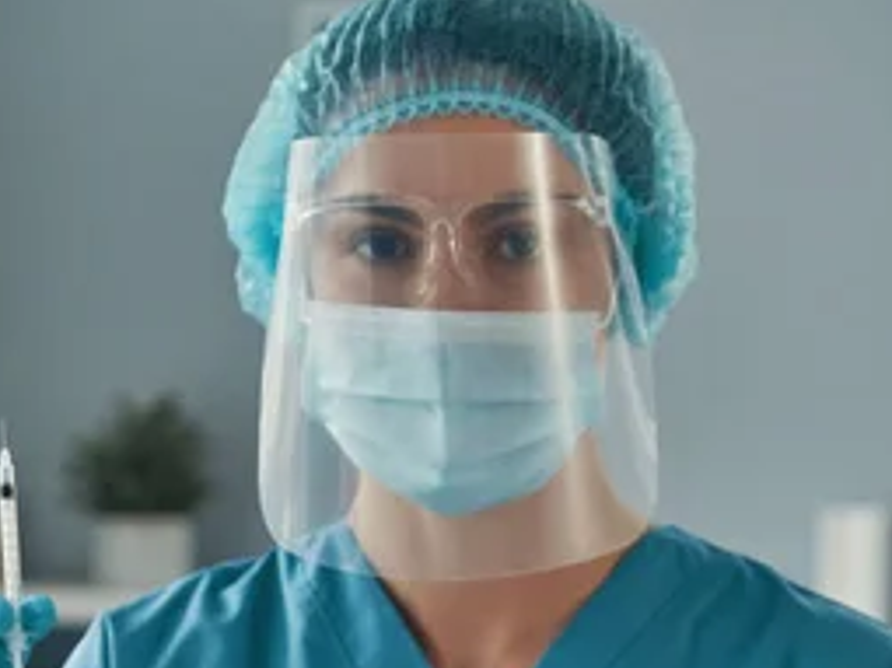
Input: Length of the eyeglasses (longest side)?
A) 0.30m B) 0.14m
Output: B
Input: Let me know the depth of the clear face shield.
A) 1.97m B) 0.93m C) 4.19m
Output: A
